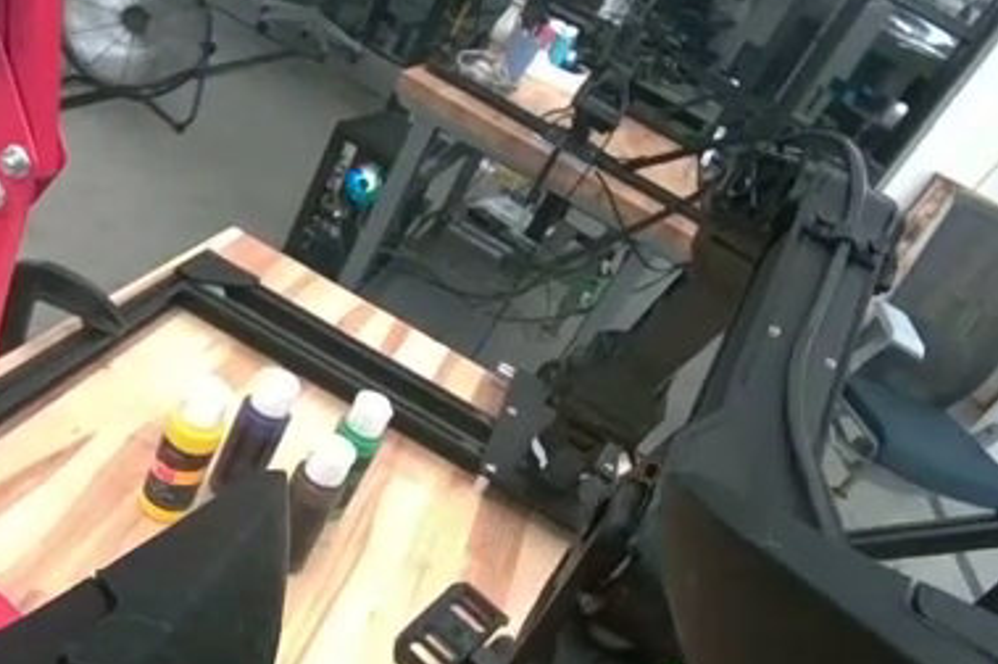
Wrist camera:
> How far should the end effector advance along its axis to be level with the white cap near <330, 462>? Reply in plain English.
37.3 cm ahead.
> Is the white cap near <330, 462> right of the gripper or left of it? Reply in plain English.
Left, I think.
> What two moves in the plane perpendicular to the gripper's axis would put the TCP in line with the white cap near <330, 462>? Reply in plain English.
Go 6.2 cm to the left and 18.5 cm down.
